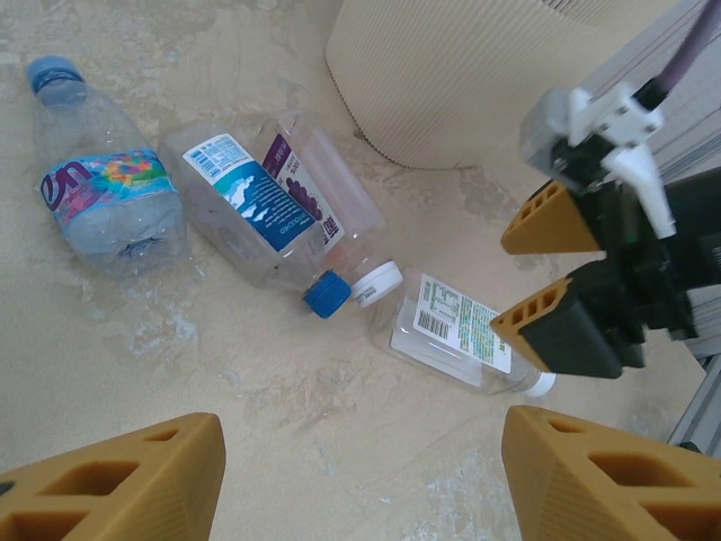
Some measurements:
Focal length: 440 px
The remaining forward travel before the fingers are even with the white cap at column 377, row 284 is twenty-one centimetres.
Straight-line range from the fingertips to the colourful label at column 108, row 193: twenty-two centimetres.
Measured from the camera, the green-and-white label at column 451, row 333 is thirty-four centimetres away.
